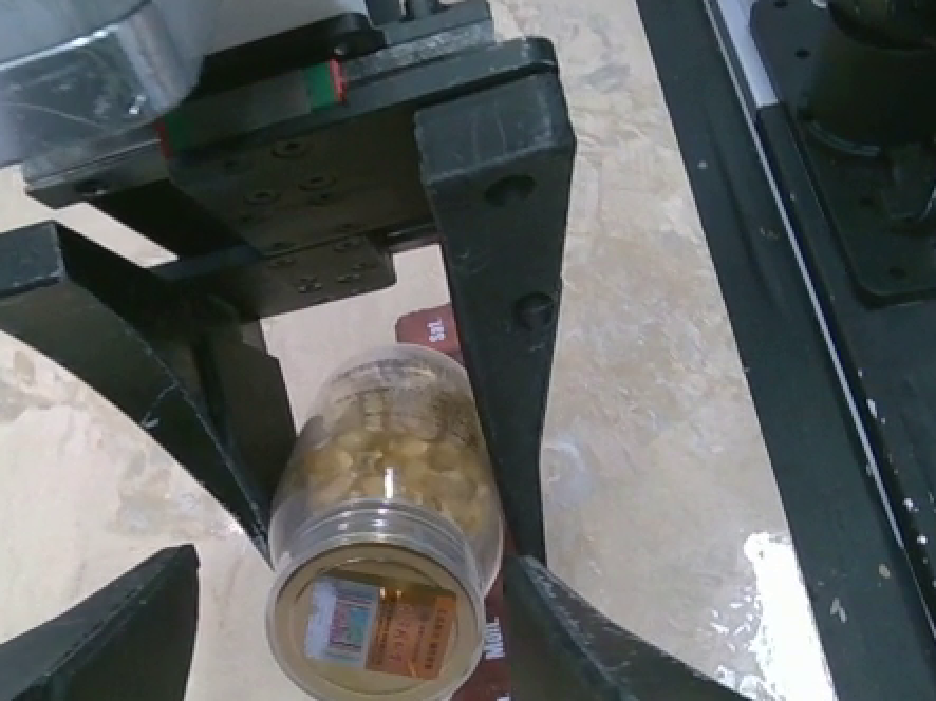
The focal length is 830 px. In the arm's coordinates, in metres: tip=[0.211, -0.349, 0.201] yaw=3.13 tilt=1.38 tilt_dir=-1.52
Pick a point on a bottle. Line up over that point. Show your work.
Bottle: pixel (387, 518)
Spot straight below the gripper: (348, 577)
Offset right in the image ~ 0.009 m
Offset up in the image ~ 0.009 m
Image right, in the arm's axes = (cos(yaw), sin(yaw)) = (cos(3.13), sin(3.13)) = (-1.000, 0.012)
Image up, in the arm's axes = (-sin(yaw), cos(yaw)) = (-0.012, -1.000)
Move = offset right * image right + offset up * image up = 0.009 * (-1.000, 0.012) + 0.009 * (-0.012, -1.000) = (-0.009, -0.009) m
Target = tip + move = (0.211, -0.349) + (-0.009, -0.009) = (0.202, -0.358) m
Length of the move = sqrt((-0.009)**2 + (-0.009)**2) = 0.013 m
Lined up before the move (within 0.02 m)? 0.013 < 0.02, so yes
